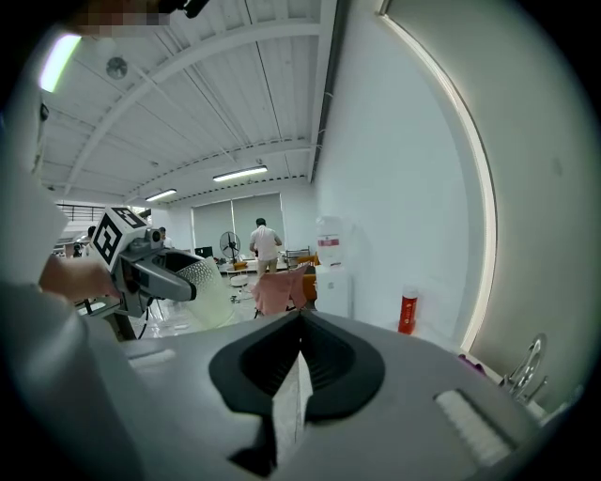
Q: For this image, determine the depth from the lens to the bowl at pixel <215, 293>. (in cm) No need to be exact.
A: About 18 cm from the camera.
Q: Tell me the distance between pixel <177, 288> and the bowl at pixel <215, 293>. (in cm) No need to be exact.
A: approx 6 cm
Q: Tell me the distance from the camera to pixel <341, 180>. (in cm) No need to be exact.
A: Depth: 152 cm.
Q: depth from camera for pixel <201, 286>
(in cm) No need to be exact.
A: 17 cm, roughly.
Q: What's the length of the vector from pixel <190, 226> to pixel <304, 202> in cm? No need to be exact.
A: Around 400 cm, point to point.
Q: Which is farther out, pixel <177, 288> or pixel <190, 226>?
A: The farther one is pixel <190, 226>.
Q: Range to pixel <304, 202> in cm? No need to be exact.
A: Pixel <304, 202> sits about 432 cm away.
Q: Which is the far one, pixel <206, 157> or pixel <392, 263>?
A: I think pixel <206, 157>.
